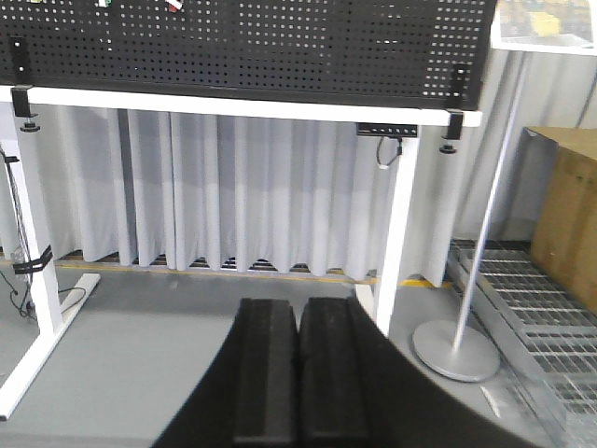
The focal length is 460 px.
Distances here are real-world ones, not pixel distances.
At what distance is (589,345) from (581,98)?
37.69 inches

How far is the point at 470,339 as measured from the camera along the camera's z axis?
1.54 m

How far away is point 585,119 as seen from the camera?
1811 millimetres

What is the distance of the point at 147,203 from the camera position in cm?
174.7

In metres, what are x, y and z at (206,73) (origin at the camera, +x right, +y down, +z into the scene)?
(-0.180, -0.275, 0.916)

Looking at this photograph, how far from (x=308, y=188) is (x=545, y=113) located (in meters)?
0.96

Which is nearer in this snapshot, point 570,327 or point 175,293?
point 570,327

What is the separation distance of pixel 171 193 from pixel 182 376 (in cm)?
67.0

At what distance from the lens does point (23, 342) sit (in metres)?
1.44

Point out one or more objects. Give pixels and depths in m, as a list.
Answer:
- box (564,215): 1.544 m

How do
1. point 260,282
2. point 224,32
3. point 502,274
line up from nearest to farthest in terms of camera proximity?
point 224,32 → point 502,274 → point 260,282

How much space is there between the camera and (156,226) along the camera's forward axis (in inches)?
70.66

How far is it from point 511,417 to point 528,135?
1.06m

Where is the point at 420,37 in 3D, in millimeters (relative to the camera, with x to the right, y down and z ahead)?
(244, -346, 918)

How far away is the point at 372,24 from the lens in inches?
35.48

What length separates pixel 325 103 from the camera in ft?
3.12

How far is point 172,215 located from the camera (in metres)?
1.75

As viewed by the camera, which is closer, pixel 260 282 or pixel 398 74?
pixel 398 74
